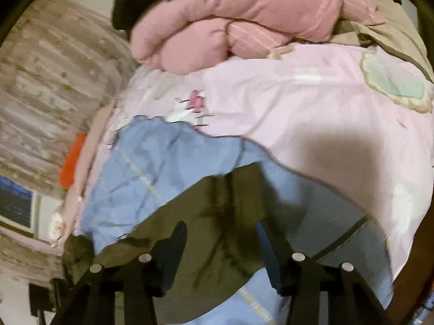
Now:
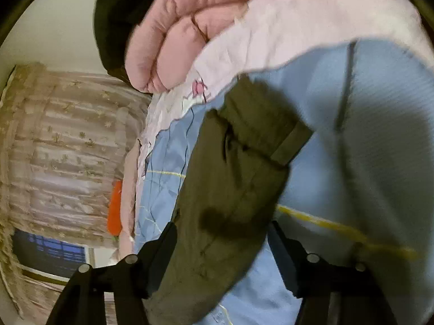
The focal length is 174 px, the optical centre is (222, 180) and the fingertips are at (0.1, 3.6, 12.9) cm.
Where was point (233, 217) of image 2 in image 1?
[203, 271]
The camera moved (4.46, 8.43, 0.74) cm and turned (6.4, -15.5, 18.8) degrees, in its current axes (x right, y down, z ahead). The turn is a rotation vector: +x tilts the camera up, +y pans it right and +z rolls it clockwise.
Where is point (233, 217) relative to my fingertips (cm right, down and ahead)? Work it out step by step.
Match in image 1: (203, 271)
Lens distortion: too large to triangulate
Depth ≈ 13.7 cm
Right of the camera = (x − centre x) × depth ÷ focal length = (233 − 222) × 13.7 ÷ 174 = 0.9 cm
Down from the camera = (y − centre y) × depth ÷ focal length = (217 − 180) × 13.7 ÷ 174 = 2.9 cm
From the fingertips = (right, down, depth) − fingertips = (0.9, 2.9, 13.7) − (0.1, 3.6, 12.9) = (0.8, -0.7, 0.8) cm
Between the fingers? maybe
